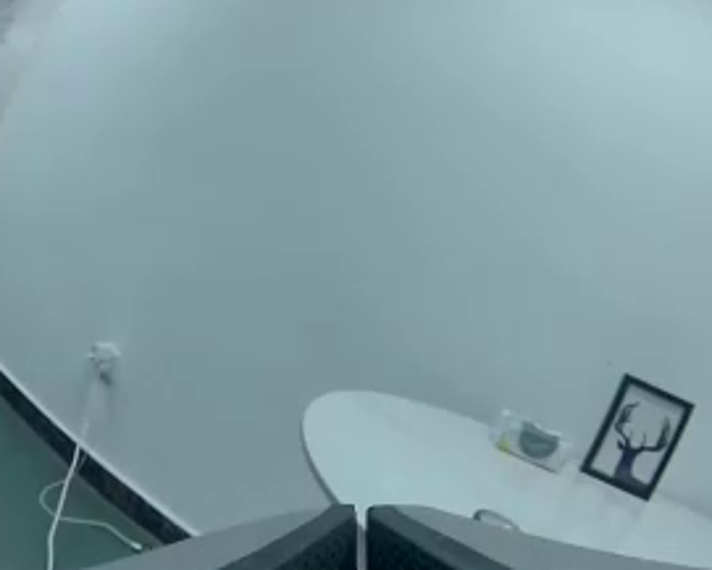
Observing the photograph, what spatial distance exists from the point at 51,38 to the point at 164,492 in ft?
6.20

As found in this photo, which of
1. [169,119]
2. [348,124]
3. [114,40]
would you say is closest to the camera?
[348,124]

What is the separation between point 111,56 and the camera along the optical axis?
3.944 ft

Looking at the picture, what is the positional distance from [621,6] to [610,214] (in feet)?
1.94

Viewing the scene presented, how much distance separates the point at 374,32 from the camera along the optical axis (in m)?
0.96

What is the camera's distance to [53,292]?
3.738 ft

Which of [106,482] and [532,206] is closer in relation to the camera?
[532,206]

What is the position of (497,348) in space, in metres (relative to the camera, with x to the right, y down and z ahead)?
(0.301, 0.132, 0.809)

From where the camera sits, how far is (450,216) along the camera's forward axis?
865mm

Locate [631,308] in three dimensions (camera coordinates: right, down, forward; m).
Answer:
(0.589, 0.044, 0.751)

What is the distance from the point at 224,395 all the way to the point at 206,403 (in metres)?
0.06

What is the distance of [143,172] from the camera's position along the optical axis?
109.1 centimetres

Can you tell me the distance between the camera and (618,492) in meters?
0.59

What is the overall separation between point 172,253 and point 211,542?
3.504ft

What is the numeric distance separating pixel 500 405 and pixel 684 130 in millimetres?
782

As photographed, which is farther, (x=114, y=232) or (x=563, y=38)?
(x=114, y=232)

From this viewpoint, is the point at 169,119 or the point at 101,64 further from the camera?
the point at 101,64

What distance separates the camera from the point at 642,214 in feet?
2.52

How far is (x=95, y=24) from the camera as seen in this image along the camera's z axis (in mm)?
1261

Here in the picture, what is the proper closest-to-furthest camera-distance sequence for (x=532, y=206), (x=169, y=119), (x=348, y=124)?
1. (x=532, y=206)
2. (x=348, y=124)
3. (x=169, y=119)

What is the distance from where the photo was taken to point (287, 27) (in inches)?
40.52

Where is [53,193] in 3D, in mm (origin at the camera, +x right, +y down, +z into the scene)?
(-1059, -339, 1191)

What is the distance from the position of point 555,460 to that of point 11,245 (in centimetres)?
181.8
